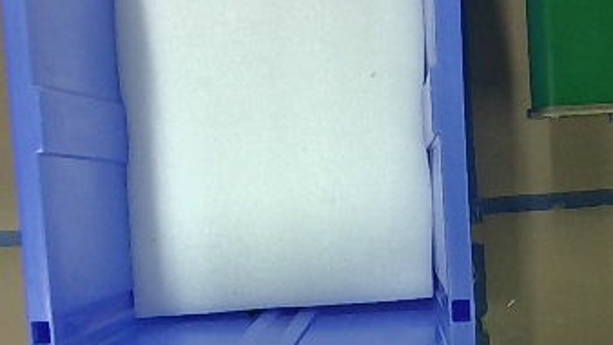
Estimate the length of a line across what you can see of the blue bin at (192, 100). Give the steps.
Actual size ≈ 20.2 cm
Endpoints: (11, 108), (464, 90)
Apparent size = sqrt((464 - 11)^2 + (108 - 90)^2) = 453 px
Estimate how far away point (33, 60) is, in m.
0.38
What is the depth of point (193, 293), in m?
0.48
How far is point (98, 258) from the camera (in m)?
0.44
